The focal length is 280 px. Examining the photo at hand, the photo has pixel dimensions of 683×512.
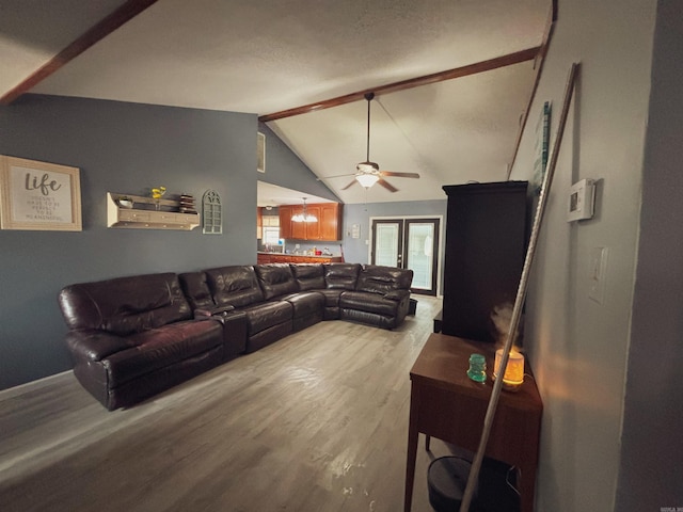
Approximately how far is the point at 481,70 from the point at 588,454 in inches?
135

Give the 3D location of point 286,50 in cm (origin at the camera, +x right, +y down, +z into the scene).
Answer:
(-45, -167, 228)

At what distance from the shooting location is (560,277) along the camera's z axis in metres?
1.01

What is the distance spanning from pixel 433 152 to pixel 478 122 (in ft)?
3.56

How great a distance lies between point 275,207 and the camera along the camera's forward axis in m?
9.12

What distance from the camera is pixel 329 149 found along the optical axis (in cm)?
556

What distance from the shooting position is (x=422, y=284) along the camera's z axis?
23.1ft

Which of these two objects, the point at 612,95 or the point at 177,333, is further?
the point at 177,333

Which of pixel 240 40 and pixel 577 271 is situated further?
pixel 240 40

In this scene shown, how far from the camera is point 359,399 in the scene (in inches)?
94.9

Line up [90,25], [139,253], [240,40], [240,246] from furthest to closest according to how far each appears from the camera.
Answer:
1. [240,246]
2. [139,253]
3. [240,40]
4. [90,25]

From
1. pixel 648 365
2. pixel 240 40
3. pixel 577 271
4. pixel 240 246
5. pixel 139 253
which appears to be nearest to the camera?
pixel 648 365

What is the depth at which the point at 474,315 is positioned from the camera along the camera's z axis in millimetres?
1721

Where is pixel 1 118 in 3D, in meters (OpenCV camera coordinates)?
(-2.66, -1.07, 2.20)

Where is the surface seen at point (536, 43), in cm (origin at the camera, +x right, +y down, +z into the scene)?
(168, -184, 243)

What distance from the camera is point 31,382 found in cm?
244

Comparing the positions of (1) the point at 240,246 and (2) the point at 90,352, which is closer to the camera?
(2) the point at 90,352

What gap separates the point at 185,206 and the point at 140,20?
2061 millimetres

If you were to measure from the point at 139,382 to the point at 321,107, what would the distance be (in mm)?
3920

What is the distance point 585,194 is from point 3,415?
3.67 m

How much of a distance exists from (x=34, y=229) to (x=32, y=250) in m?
0.17

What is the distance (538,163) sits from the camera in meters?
1.57

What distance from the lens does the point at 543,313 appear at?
122cm
